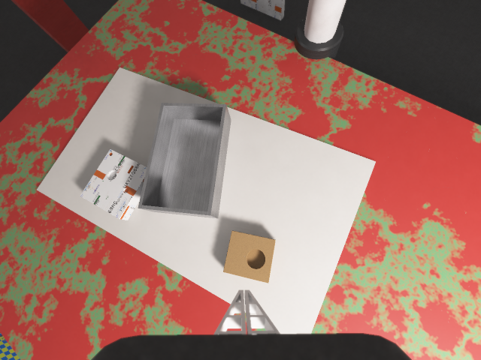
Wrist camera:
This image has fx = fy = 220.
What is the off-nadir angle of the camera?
About 16 degrees
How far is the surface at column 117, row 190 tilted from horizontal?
About 0 degrees
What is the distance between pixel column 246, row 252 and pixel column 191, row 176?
About 16.3 centimeters
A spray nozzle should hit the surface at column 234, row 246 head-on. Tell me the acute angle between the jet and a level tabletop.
About 90 degrees
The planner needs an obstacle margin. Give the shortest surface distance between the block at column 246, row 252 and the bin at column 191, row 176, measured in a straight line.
About 3.4 centimeters
